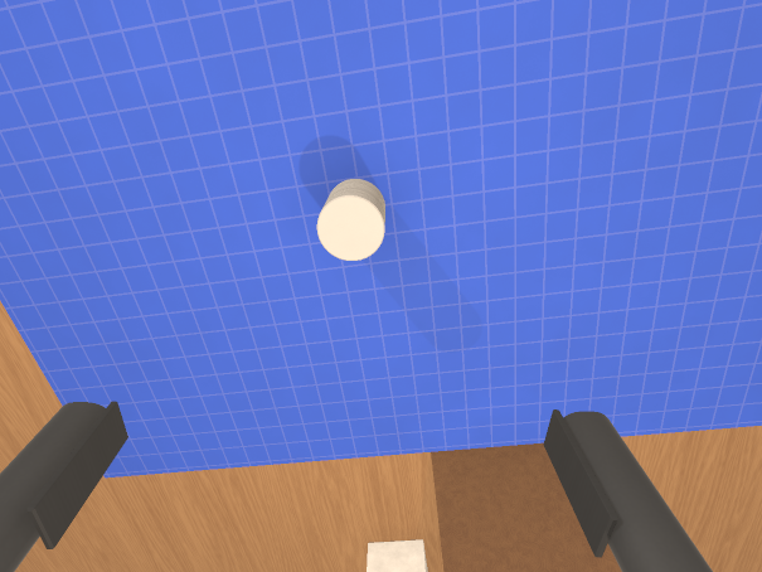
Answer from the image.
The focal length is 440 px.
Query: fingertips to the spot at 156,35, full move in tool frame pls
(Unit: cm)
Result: 11.6 centimeters left, then 9.3 centimeters up, then 21.8 centimeters forward.
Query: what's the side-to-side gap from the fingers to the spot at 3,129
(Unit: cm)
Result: 22.8 centimeters left.
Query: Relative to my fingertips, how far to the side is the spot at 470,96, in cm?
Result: 6.7 centimeters right.
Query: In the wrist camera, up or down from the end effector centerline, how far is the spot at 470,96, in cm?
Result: 6.1 centimeters up.
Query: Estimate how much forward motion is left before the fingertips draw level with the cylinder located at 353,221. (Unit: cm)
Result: 16.6 centimeters.
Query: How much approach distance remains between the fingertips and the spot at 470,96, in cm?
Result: 21.1 centimeters.
